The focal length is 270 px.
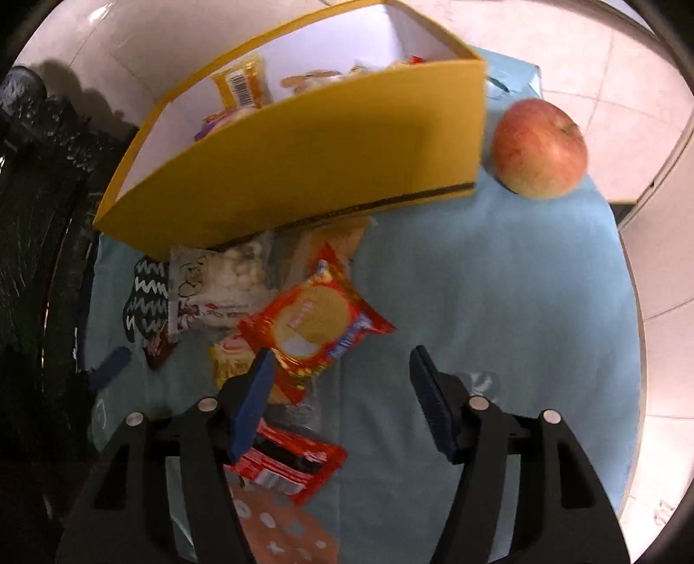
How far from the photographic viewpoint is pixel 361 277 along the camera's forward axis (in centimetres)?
19.5

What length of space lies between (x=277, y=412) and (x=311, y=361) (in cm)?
7.7

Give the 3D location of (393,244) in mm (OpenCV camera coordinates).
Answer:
(35, -28, 195)

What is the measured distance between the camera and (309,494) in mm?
139

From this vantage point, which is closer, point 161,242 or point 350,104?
point 350,104

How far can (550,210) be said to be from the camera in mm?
163

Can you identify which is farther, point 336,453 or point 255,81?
point 255,81

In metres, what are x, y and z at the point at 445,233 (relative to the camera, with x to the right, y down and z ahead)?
(0.073, -0.036, 0.186)

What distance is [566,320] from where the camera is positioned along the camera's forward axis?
13.8 cm

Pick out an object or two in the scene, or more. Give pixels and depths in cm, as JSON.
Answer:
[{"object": "popcorn bag", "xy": [221, 278], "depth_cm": 19.3}, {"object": "apple", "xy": [540, 148], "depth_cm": 11.9}, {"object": "yellow box", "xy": [304, 143], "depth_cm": 13.2}, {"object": "blue cloth", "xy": [499, 304], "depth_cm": 15.9}, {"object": "round-cracker packet", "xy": [317, 334], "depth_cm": 14.0}, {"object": "red wrapper", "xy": [286, 465], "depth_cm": 14.0}]

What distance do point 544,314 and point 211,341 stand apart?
0.900 feet

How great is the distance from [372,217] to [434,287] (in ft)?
0.24

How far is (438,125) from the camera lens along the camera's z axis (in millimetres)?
121

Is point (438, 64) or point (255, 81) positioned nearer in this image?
point (438, 64)

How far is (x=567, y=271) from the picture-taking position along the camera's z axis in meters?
0.15

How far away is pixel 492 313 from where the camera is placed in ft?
0.52

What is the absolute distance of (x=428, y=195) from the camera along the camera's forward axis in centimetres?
18.7

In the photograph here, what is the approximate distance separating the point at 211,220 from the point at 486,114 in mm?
280
